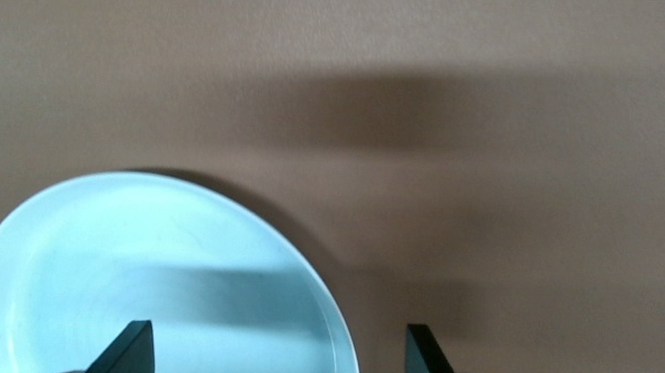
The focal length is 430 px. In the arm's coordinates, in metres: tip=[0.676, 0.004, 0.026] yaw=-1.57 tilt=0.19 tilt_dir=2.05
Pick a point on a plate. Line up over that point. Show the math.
Plate: at (105, 251)
Where the gripper would land: (294, 307)
Error right in the image ≈ -0.088 m
Error up in the image ≈ 0.021 m
Image right, in the arm's axes = (cos(yaw), sin(yaw)) = (cos(-1.57), sin(-1.57)) = (0.001, -1.000)
Image up, in the arm's axes = (-sin(yaw), cos(yaw)) = (1.000, 0.001)
Move = error right · image right + error up · image up = -0.088 · (0.001, -1.000) + 0.021 · (1.000, 0.001) = (0.021, 0.088) m
Goal = tip + move = (0.676, 0.004) + (0.021, 0.088) = (0.697, 0.092) m
Distance to move = √(0.021² + 0.088²) = 0.090 m
Lined up already (within 0.02 m)? 0.090 ≥ 0.02, so no
